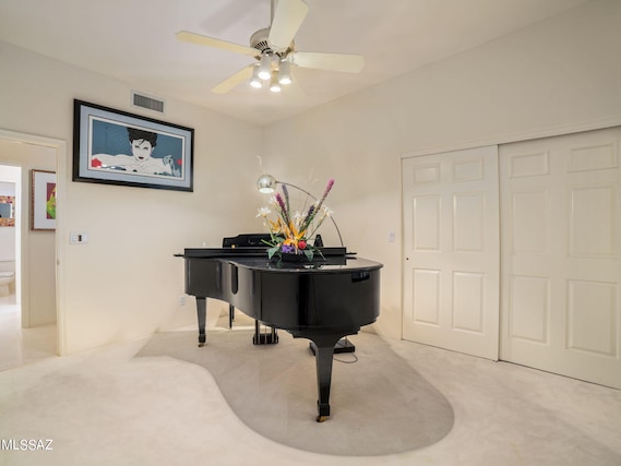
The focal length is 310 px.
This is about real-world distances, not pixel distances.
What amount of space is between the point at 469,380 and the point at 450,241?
1229 mm

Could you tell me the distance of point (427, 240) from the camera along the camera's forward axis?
3178mm

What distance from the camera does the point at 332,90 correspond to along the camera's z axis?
3.58 meters

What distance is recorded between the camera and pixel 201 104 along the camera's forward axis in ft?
12.8

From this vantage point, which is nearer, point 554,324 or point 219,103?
point 554,324

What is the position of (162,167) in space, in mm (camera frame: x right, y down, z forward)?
(-1726, -760, 3591)

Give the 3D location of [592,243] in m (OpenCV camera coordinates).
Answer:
(2.12, 0.08, 2.37)

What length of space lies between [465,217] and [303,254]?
166 centimetres

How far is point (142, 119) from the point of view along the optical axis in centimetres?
341

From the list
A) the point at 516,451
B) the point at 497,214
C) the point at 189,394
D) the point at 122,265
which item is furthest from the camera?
the point at 122,265

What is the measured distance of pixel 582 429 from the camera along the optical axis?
1805 mm

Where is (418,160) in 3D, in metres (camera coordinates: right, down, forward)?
(1.11, -0.74, 3.21)

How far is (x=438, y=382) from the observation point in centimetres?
238

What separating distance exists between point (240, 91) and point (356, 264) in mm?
2558

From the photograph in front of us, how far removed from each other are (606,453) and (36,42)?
188 inches

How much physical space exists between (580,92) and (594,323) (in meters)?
1.74

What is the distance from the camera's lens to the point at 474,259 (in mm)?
2901

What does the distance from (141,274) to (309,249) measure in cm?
227

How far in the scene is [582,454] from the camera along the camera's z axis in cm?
160

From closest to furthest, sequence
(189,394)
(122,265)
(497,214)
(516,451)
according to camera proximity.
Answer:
(516,451)
(189,394)
(497,214)
(122,265)

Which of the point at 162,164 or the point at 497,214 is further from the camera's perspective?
the point at 162,164

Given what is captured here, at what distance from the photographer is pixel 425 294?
3.19m

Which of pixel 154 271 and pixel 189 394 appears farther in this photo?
pixel 154 271
